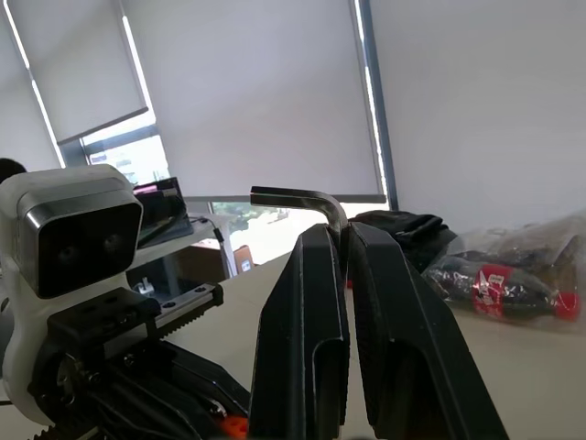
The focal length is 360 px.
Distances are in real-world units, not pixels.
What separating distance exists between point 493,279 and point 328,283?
0.430m

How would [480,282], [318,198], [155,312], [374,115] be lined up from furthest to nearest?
[374,115] > [480,282] > [155,312] > [318,198]

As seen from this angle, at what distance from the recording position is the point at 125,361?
14.6 centimetres

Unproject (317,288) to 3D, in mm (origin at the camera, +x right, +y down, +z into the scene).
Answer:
(6, 13, 68)

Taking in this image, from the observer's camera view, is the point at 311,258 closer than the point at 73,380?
Yes

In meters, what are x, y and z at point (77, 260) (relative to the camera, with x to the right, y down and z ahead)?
(-0.080, 0.016, 0.137)

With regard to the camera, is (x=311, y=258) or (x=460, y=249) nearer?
(x=311, y=258)

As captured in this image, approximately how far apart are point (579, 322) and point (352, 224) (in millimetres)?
424

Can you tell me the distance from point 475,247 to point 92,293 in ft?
1.643

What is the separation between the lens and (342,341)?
61 millimetres

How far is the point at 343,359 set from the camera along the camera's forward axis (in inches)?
2.43

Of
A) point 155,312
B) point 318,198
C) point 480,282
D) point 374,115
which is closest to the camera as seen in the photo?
point 318,198

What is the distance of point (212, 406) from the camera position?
129mm

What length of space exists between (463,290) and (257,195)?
0.408 m

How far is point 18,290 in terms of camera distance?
139mm

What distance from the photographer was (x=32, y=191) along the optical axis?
126 mm

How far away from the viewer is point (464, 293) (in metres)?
0.439

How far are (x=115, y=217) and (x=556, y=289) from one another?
451 millimetres

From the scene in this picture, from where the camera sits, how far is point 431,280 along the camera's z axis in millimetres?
477

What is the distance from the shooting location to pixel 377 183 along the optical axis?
1.068 m

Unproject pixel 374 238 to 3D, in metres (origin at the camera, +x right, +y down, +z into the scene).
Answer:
(0.020, 0.004, 0.082)

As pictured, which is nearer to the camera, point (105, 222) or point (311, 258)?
point (311, 258)

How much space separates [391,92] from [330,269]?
0.946 m
